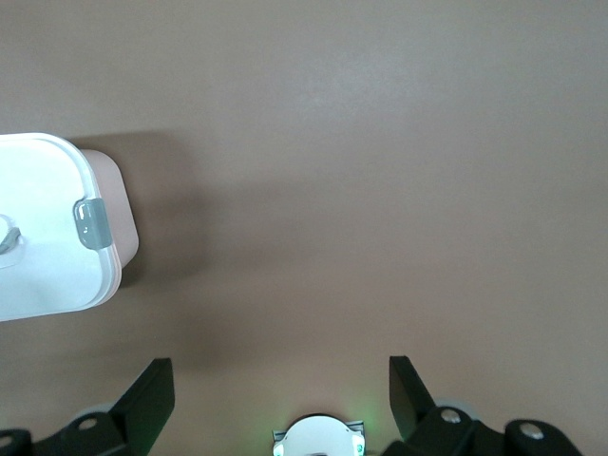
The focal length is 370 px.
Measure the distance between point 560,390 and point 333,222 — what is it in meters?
0.576

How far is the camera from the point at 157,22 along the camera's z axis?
54.5 cm

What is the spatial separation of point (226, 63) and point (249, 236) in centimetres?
27.7

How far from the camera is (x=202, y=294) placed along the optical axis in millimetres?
658

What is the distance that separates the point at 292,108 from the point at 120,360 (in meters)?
0.558

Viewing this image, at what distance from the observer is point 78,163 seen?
45.5 cm

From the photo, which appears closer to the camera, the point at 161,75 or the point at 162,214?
the point at 161,75

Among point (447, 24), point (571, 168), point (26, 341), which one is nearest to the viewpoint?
point (447, 24)

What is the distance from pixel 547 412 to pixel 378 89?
0.720m

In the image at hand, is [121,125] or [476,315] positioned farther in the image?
[476,315]

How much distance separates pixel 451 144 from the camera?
60.0 cm

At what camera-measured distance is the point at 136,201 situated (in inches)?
24.09

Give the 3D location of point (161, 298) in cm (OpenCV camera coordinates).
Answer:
(-26.1, 12.4, 65.8)

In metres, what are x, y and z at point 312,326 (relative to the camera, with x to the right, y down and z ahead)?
(0.010, 0.178, 0.678)

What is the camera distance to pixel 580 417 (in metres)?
0.743

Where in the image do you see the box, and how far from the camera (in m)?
[122, 228], 0.552 m

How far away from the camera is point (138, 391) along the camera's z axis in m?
0.121

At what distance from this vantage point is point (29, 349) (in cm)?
67.7
